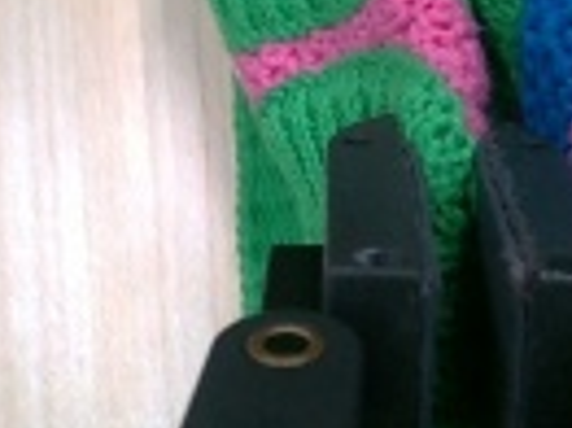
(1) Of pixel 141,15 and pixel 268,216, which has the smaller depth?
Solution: pixel 268,216
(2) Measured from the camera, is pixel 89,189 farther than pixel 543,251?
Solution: yes
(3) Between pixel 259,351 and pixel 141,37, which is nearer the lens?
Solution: pixel 259,351
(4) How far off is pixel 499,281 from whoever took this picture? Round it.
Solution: 3in
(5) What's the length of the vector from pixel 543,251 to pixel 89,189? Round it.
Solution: 4in
